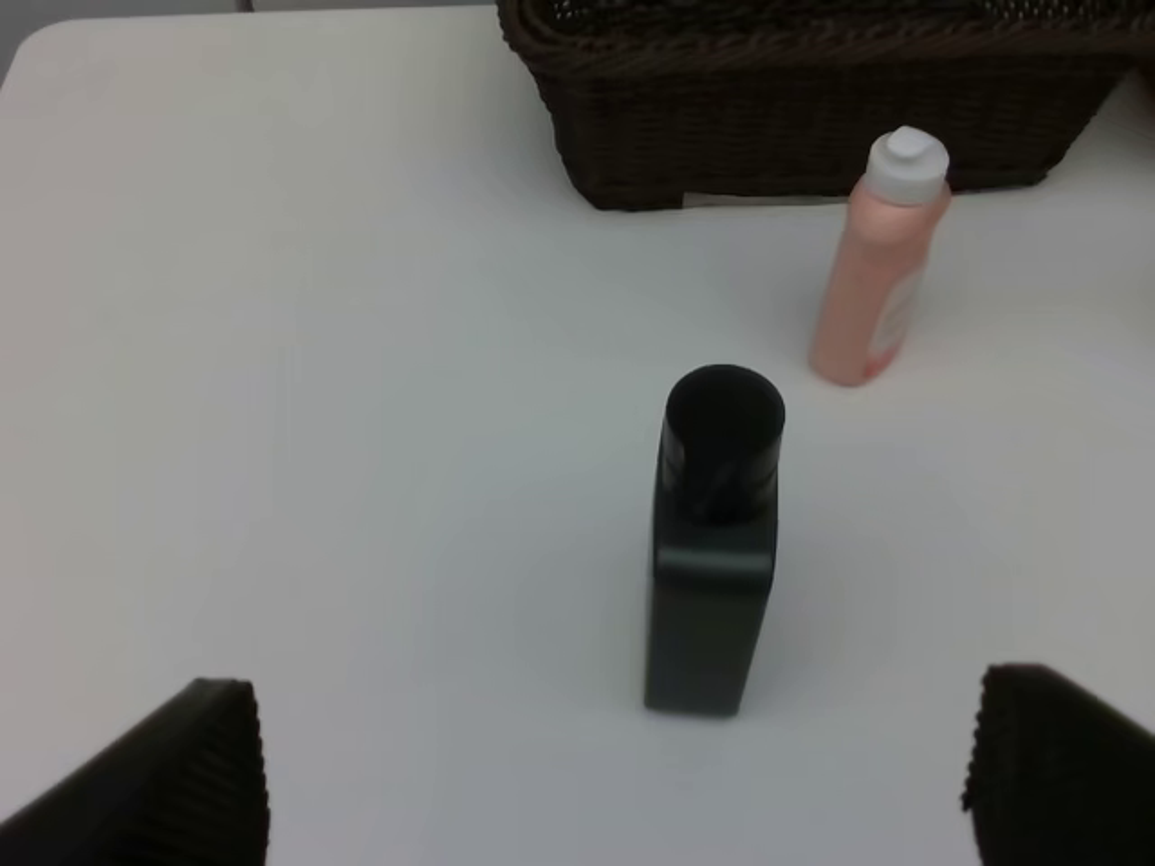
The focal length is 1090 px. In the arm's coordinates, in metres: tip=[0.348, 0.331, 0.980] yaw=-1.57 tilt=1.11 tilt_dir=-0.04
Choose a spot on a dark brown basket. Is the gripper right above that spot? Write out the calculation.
Dark brown basket: pixel (675, 98)
Where the gripper would land: below the image
Gap right in the image ≈ 0.050 m
Gap up in the image ≈ 0.358 m
Image right, in the arm's axes = (cos(yaw), sin(yaw)) = (cos(-1.57), sin(-1.57)) = (0.001, -1.000)
Image up, in the arm's axes = (-sin(yaw), cos(yaw)) = (1.000, 0.001)
Move = gap right · image right + gap up · image up = 0.050 · (0.001, -1.000) + 0.358 · (1.000, 0.001) = (0.358, -0.050) m
Target = tip + move = (0.348, 0.331) + (0.358, -0.050) = (0.706, 0.281) m
Length of the move = √(0.358² + (-0.050)²) = 0.361 m
Lined up (within 0.02 m)? 0.361 ≥ 0.02, so no
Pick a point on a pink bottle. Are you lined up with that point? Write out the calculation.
Pink bottle: pixel (899, 199)
Where the gripper would land: below the image
Gap right in the image ≈ 0.117 m
Gap up in the image ≈ 0.252 m
Image right, in the arm's axes = (cos(yaw), sin(yaw)) = (cos(-1.57), sin(-1.57)) = (0.001, -1.000)
Image up, in the arm's axes = (-sin(yaw), cos(yaw)) = (1.000, 0.001)
Move = gap right · image right + gap up · image up = 0.117 · (0.001, -1.000) + 0.252 · (1.000, 0.001) = (0.252, -0.117) m
Target = tip + move = (0.348, 0.331) + (0.252, -0.117) = (0.600, 0.214) m
Length of the move = √(0.252² + (-0.117)²) = 0.278 m
Lined up (within 0.02 m)? 0.278 ≥ 0.02, so no
